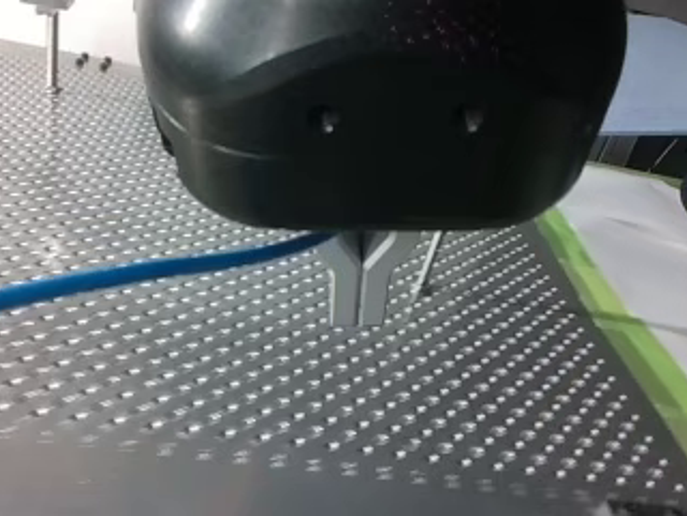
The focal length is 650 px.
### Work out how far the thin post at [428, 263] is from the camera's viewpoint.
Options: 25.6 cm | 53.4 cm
53.4 cm

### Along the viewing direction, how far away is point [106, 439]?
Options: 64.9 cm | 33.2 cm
33.2 cm

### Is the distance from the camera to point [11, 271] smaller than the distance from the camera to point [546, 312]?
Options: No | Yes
Yes

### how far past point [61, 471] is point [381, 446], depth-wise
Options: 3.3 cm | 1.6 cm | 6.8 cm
6.8 cm

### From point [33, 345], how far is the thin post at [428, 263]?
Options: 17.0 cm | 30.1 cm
30.1 cm

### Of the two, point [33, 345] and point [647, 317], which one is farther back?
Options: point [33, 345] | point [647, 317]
point [647, 317]

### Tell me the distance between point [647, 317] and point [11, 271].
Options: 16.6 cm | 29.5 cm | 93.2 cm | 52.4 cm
52.4 cm

